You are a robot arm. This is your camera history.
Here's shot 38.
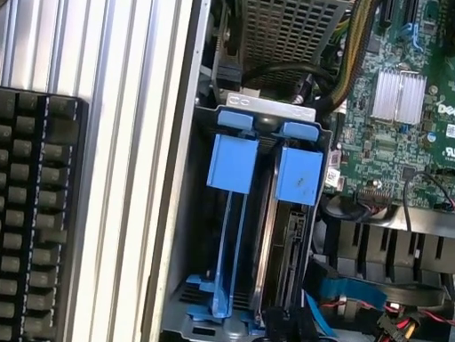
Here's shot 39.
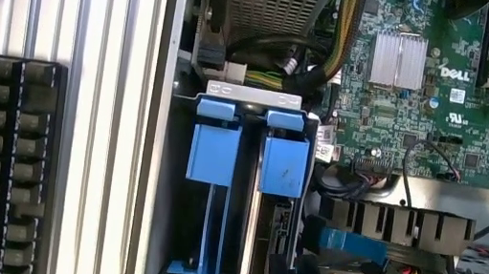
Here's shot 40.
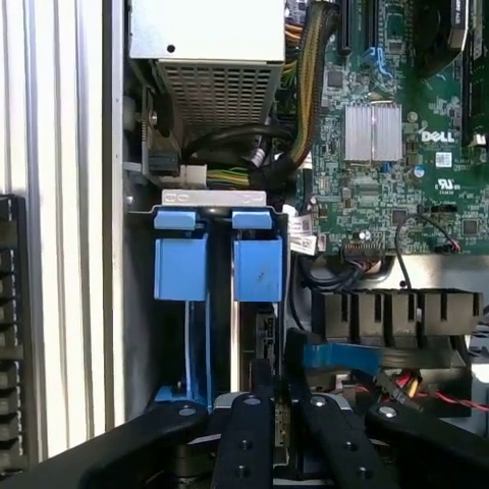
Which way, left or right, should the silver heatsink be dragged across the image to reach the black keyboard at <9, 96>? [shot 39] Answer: Left.
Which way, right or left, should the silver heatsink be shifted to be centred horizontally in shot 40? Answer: Left.
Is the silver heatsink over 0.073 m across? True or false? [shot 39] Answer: False.
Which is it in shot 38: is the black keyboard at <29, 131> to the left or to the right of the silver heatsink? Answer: Left.
